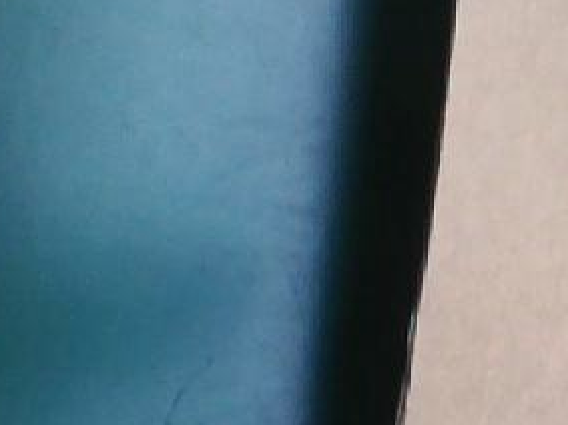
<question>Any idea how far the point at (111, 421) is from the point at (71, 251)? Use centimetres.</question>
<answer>3.9 cm</answer>
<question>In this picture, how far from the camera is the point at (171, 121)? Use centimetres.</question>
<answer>22.9 cm</answer>
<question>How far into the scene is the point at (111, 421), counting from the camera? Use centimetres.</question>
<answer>22.6 cm</answer>
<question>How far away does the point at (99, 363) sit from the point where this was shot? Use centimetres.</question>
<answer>22.5 cm</answer>
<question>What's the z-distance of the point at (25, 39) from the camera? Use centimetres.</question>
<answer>22.1 cm</answer>
